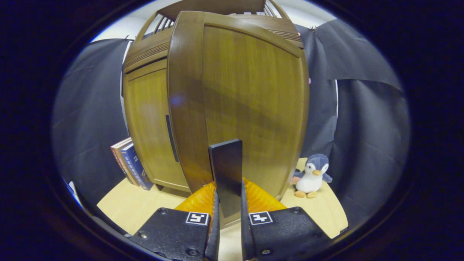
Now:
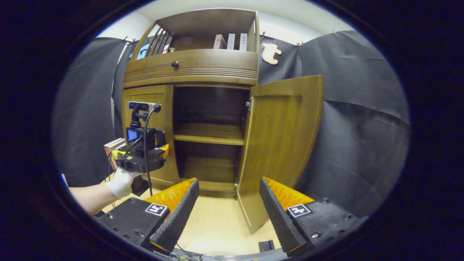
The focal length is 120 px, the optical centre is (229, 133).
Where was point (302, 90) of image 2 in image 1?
moved
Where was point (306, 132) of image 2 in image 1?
moved
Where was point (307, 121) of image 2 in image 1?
moved
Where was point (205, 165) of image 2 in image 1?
hidden
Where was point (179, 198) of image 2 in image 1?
on the gripper
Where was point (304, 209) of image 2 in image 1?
on the gripper
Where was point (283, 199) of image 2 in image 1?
on the gripper
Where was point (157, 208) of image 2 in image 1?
on the gripper
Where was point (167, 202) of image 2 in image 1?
on the gripper
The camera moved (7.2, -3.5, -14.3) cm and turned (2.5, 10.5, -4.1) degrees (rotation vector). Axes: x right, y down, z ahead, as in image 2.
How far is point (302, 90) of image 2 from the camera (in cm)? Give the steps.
In image 1: it moved, so can't triangulate
Depth by eye ≈ 14.3 cm
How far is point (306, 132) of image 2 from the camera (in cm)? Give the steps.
In image 1: it moved, so can't triangulate
Depth by eye ≈ 14.4 cm
